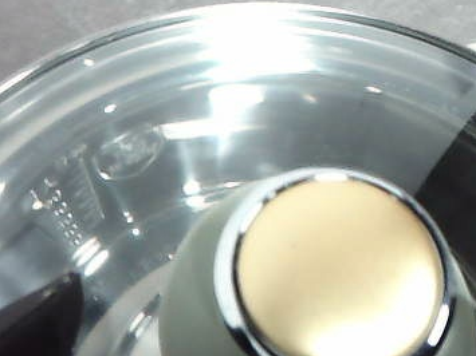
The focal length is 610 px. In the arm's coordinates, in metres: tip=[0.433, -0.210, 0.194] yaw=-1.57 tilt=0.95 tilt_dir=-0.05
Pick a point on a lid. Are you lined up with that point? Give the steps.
Lid: pixel (82, 169)
Going straight down, the gripper lands at: (287, 289)
Error right in the image ≈ -0.065 m
Error up in the image ≈ 0.062 m
Image right, in the arm's axes = (cos(yaw), sin(yaw)) = (cos(-1.57), sin(-1.57)) = (0.001, -1.000)
Image up, in the arm's axes = (-sin(yaw), cos(yaw)) = (1.000, 0.001)
Move = error right * image right + error up * image up = -0.065 * (0.001, -1.000) + 0.062 * (1.000, 0.001) = (0.062, 0.065) m
New position = tip + move = (0.433, -0.210) + (0.062, 0.065) = (0.495, -0.145) m
Length of the move = sqrt(0.062^2 + 0.065^2) = 0.090 m
Lined up (within 0.02 m)? 0.090 >= 0.02, so no
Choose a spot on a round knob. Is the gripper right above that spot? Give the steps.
Round knob: pixel (318, 329)
Going straight down, the gripper lands at: (287, 289)
Error right in the image ≈ 0.005 m
Error up in the image ≈ -0.014 m
Image right, in the arm's axes = (cos(yaw), sin(yaw)) = (cos(-1.57), sin(-1.57)) = (0.001, -1.000)
Image up, in the arm's axes = (-sin(yaw), cos(yaw)) = (1.000, 0.001)
Move = error right * image right + error up * image up = 0.005 * (0.001, -1.000) + (-0.014) * (1.000, 0.001) = (-0.014, -0.005) m
New position = tip + move = (0.433, -0.210) + (-0.014, -0.005) = (0.419, -0.215) m
Length of the move = sqrt((-0.014)^2 + (-0.005)^2) = 0.015 m
Lined up (within 0.02 m)? 0.015 < 0.02, so yes
